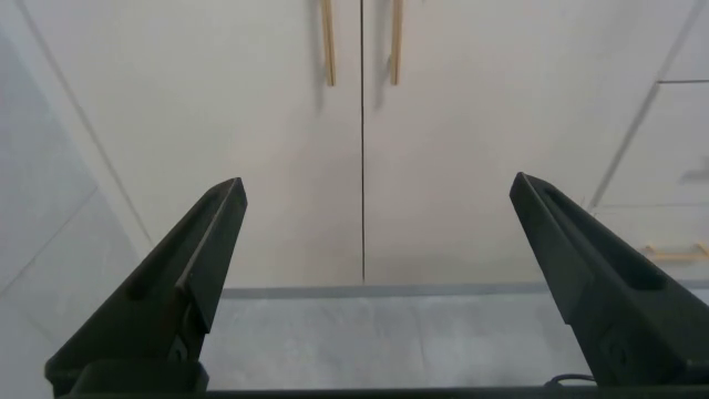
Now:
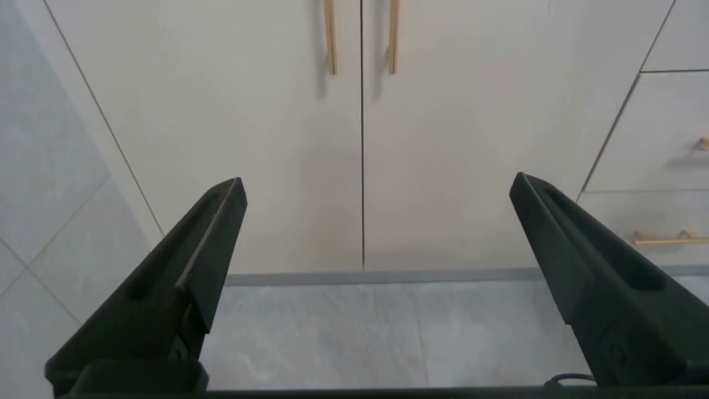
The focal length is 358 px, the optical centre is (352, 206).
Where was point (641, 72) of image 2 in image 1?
[659, 82]
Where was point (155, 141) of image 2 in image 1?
[144, 153]
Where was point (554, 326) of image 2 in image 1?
[561, 342]
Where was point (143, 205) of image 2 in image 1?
[133, 218]
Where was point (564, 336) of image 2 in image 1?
[572, 352]
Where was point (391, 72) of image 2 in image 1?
[393, 83]
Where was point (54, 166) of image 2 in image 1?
[35, 182]
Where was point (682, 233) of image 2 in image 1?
[696, 247]
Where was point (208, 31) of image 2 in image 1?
[198, 38]
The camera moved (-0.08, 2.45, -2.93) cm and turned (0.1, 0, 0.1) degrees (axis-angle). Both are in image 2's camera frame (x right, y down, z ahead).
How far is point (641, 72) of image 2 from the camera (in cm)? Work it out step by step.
In image 1: (659, 82)
Lens distortion: too large to triangulate
Estimated depth ≈ 48.2 cm
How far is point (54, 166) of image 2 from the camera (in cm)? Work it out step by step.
In image 1: (35, 182)
Lens distortion: too large to triangulate
Estimated depth ≈ 47.2 cm
